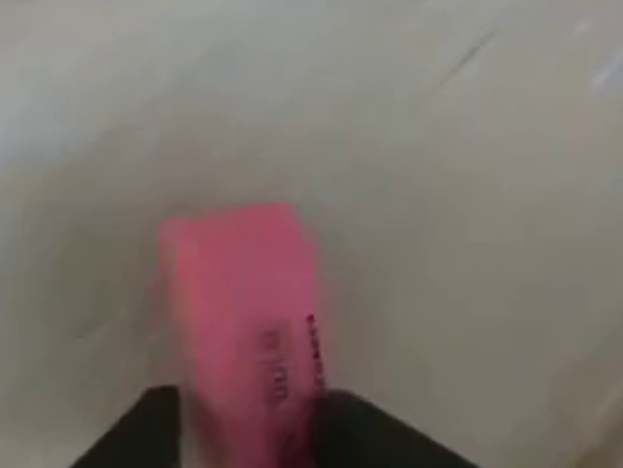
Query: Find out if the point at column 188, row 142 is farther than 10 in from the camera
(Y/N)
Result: N
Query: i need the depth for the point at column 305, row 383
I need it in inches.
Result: Measured from the camera, the point at column 305, row 383 is 3.9 in away.
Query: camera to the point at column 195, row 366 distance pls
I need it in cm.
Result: Measured from the camera, the point at column 195, row 366 is 9.8 cm away.
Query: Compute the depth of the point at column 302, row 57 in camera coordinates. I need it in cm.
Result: Along the camera's viewing axis, the point at column 302, row 57 is 10.9 cm out.
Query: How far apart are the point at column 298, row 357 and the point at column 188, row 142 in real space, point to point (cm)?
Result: Straight-line distance, the point at column 298, row 357 to the point at column 188, row 142: 3.1 cm.
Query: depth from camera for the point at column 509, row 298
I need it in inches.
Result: The distance between the lens and the point at column 509, row 298 is 4.7 in.
